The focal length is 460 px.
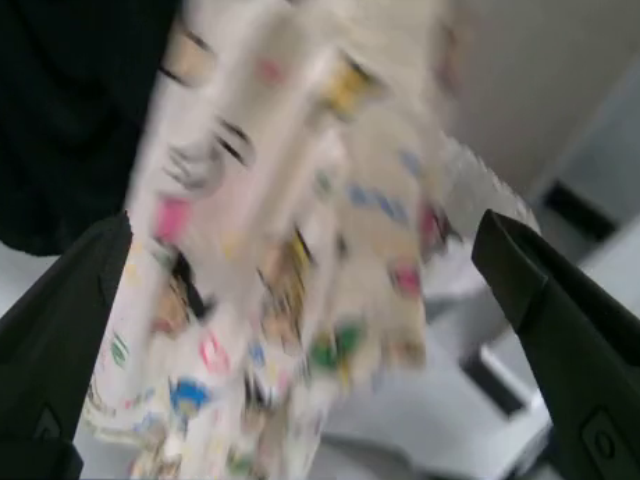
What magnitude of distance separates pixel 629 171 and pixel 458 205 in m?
0.80

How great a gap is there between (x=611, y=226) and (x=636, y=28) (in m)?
0.60

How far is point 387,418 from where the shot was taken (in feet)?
3.30

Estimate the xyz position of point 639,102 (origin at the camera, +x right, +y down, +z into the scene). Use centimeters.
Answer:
(86.0, -37.5, 132.5)

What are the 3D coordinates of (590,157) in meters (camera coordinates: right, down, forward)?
(0.818, -0.251, 1.474)

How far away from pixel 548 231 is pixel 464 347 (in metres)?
0.57

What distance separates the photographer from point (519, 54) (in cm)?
133.0

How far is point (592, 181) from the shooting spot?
1.50 m

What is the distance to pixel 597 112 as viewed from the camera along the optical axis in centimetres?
127.0

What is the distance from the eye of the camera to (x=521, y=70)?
1341 millimetres

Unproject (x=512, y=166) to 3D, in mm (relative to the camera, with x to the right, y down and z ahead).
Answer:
(583, -226, 1456)

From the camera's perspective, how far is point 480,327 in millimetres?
1234

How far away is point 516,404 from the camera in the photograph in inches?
40.80

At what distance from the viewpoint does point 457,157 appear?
0.90 metres

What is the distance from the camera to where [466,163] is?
2.945 ft
